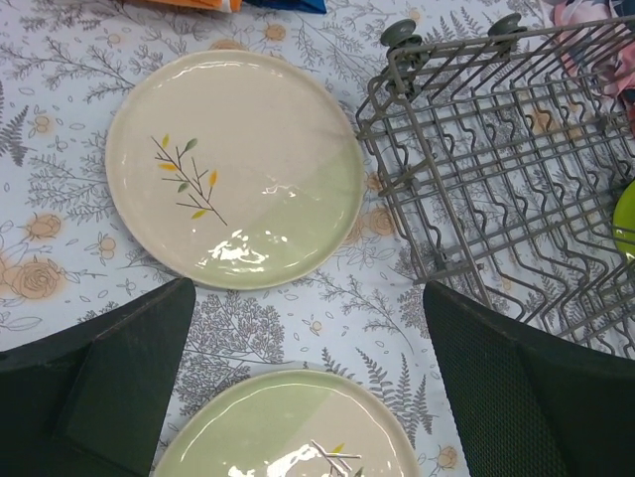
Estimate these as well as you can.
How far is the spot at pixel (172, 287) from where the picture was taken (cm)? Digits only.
13.3

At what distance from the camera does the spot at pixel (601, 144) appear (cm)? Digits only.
46.3

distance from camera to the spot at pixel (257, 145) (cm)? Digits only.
33.4

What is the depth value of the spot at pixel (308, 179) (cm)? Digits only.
34.1

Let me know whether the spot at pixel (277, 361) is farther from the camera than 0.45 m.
No

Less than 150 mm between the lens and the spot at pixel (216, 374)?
No

